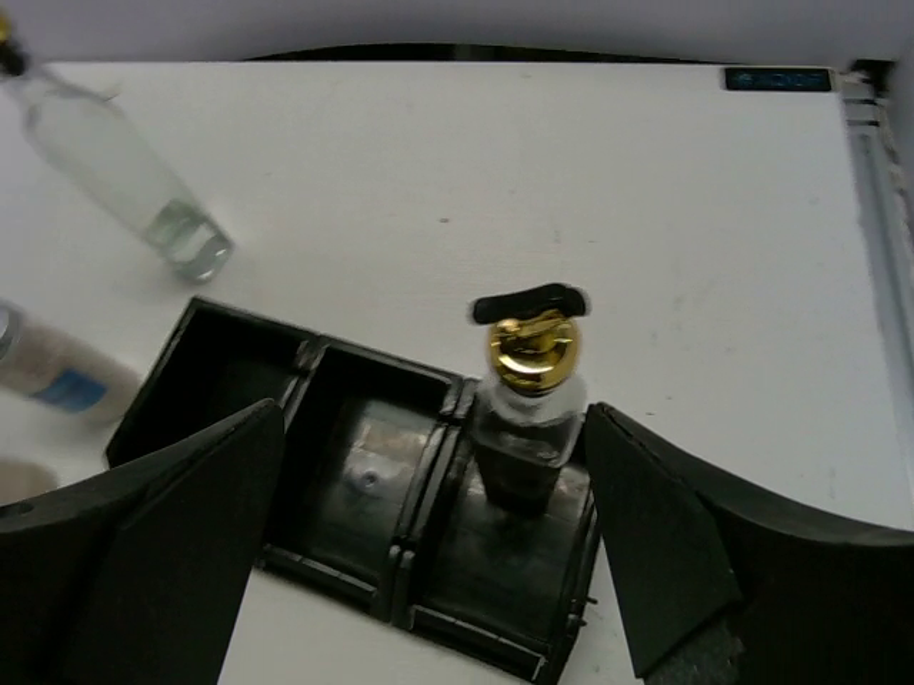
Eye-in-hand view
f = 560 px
Question: Tell me how far the end effector's fingertips are from the black three-compartment tray at pixel (382, 524).
Answer: Roughly 33.1 centimeters

